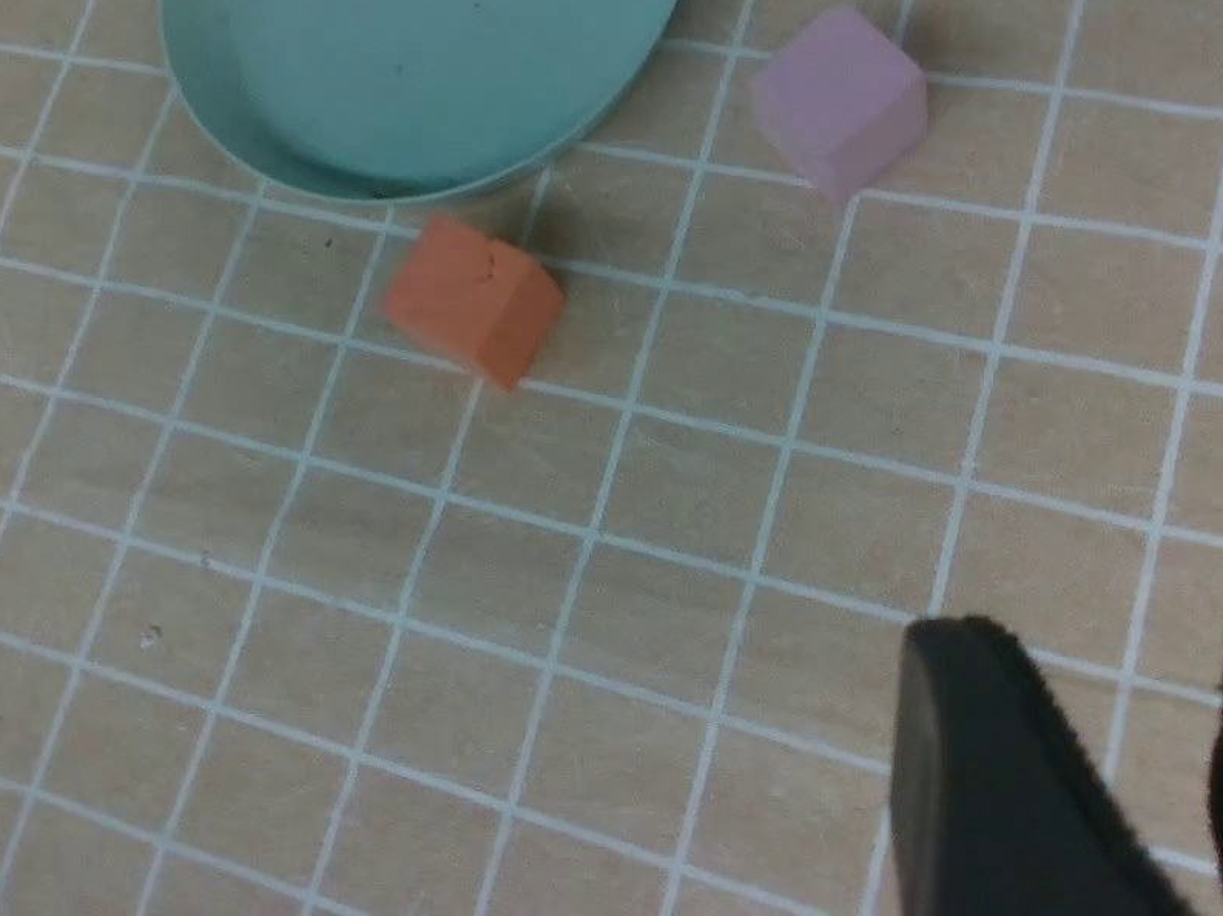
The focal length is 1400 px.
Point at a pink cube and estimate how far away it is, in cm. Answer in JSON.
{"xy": [839, 88], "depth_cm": 38.4}
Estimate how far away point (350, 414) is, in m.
0.434
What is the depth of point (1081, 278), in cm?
38.4
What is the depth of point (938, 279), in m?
0.395
